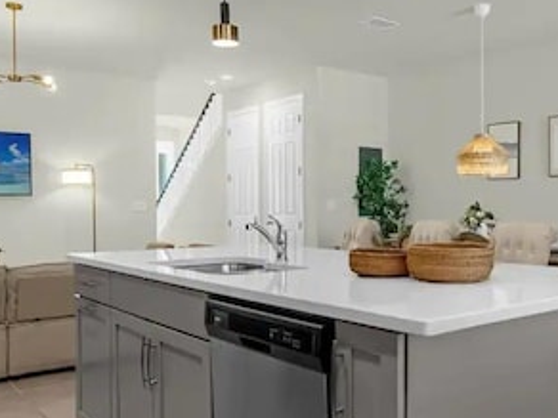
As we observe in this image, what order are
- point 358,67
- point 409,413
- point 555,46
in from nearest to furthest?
point 409,413 → point 555,46 → point 358,67

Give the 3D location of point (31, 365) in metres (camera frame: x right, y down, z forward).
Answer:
(-1.58, 1.03, 4.56)

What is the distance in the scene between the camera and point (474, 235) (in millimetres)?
2145

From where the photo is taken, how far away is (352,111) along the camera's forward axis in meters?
8.02

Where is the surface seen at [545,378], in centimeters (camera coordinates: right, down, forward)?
(70, 45, 161)

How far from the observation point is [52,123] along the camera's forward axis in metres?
8.16

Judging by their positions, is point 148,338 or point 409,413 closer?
point 409,413

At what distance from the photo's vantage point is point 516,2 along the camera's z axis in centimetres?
511

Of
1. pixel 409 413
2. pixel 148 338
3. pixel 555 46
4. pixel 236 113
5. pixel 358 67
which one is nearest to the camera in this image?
pixel 409 413

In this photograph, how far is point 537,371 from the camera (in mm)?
1591

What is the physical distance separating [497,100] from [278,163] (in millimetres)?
3023

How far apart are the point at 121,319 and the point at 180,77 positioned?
626cm

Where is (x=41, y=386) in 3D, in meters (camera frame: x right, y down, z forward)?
(-1.48, 1.14, 4.45)

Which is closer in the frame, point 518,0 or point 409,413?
point 409,413

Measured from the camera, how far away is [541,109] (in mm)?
6252

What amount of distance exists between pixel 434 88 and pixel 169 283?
5.81m

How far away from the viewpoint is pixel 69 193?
8247 mm

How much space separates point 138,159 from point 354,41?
341cm

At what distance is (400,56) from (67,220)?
432 centimetres

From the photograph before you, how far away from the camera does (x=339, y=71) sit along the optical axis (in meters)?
7.92

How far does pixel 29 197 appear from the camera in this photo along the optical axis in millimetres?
8000

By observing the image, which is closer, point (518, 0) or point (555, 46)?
point (518, 0)

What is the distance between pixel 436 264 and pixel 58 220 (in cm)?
693
